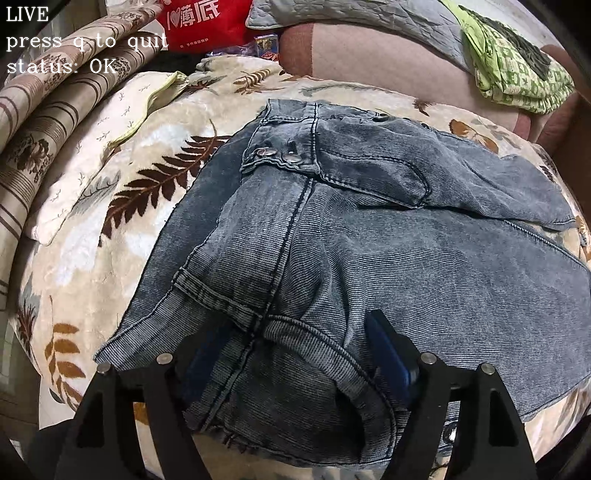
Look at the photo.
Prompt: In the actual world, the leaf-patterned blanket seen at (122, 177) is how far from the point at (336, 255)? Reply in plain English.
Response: Roughly 20.4cm.

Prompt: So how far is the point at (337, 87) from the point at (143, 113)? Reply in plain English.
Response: I get 37.1cm.

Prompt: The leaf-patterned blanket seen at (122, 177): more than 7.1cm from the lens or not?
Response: yes

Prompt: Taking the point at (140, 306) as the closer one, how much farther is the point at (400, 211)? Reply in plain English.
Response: Around 4.0cm deeper.

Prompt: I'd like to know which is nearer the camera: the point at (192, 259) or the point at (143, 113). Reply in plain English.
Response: The point at (192, 259), I think.

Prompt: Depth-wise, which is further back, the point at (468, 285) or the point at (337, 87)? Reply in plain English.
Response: the point at (337, 87)

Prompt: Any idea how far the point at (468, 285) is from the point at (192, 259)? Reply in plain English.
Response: Approximately 18.6cm.

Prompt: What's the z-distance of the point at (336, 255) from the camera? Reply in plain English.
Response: Roughly 13.2cm from the viewpoint.

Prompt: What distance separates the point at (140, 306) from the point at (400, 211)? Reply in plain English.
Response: I'd say 19.9cm.

